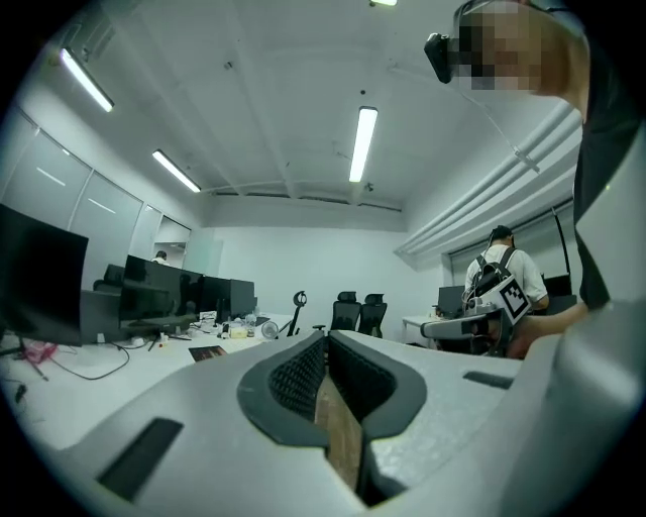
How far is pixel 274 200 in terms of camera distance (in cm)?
363.8

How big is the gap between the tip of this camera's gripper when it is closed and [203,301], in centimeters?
173.8

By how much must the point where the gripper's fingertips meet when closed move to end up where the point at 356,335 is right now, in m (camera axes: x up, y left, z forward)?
(-0.002, -0.015, -0.013)

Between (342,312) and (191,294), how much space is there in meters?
2.023

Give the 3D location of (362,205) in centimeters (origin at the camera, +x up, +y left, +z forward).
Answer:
(122.8, -94.2, 351.7)

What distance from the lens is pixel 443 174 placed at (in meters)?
2.026

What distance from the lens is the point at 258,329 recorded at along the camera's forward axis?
132.3 cm

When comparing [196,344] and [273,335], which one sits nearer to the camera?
[196,344]

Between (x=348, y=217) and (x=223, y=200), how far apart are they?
137.81 inches

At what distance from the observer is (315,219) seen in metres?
3.403

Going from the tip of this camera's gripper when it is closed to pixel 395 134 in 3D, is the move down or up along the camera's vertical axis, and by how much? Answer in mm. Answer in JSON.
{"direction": "up", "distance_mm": 1958}

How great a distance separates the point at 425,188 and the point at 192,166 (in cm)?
508.7

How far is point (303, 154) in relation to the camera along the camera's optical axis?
8.224ft

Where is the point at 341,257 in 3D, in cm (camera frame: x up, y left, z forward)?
(-3.5, -36.8, 311.4)

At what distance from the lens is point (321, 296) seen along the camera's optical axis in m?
2.895

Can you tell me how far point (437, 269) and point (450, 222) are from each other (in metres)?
0.965

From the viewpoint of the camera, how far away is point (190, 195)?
2893 mm

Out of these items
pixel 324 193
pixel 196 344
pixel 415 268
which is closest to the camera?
pixel 196 344

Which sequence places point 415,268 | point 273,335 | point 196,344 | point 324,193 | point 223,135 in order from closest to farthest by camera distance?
point 196,344 → point 273,335 → point 223,135 → point 415,268 → point 324,193

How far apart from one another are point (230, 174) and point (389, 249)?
4.010m

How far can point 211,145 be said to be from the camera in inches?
85.46

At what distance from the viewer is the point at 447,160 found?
6.148 ft

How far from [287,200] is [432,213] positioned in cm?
319.5

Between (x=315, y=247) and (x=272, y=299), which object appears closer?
(x=272, y=299)

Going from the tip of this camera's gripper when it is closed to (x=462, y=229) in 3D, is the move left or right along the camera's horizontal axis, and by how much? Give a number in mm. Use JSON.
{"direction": "right", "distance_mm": 2037}

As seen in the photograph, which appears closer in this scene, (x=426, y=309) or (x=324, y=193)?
(x=426, y=309)

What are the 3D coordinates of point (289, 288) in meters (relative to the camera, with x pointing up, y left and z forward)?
(-0.638, 0.688, 2.955)
